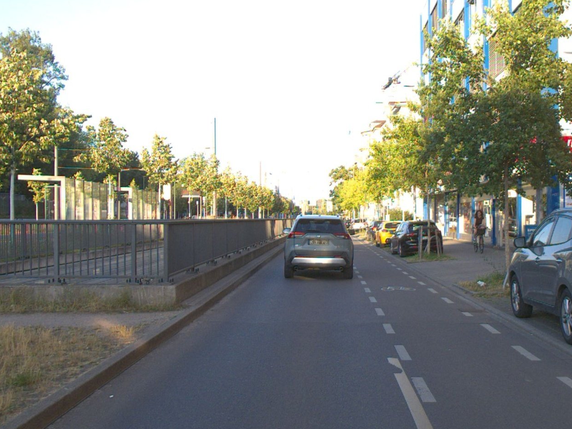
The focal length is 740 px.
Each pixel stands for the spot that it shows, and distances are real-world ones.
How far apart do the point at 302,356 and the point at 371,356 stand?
2.71ft

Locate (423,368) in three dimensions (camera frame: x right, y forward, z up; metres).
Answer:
(1.48, 7.86, -1.58)

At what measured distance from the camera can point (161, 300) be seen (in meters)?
12.2

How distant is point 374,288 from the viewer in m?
17.3

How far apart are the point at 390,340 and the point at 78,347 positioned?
12.9 feet

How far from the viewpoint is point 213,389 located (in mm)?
7078

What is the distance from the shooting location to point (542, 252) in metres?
10.6

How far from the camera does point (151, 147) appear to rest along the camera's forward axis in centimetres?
4252

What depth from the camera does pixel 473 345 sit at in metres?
9.41

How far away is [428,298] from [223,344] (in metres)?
6.58

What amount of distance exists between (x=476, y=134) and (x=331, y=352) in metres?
8.35

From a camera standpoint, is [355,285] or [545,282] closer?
[545,282]

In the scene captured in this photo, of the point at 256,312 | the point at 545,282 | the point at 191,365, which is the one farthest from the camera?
the point at 256,312

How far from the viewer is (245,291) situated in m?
16.5

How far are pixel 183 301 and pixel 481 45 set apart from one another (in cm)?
837

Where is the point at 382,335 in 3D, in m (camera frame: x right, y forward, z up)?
(1.36, 10.31, -1.61)

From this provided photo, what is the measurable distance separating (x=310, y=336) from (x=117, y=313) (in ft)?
11.0

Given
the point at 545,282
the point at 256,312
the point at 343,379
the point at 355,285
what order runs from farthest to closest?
the point at 355,285 → the point at 256,312 → the point at 545,282 → the point at 343,379

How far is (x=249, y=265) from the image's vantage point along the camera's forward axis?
23.2 metres

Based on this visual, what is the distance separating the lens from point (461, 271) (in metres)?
21.3

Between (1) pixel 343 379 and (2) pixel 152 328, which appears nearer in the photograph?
(1) pixel 343 379

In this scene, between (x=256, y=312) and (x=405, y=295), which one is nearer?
(x=256, y=312)

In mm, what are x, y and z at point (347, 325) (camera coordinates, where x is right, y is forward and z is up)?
(933, 11111, -1606)
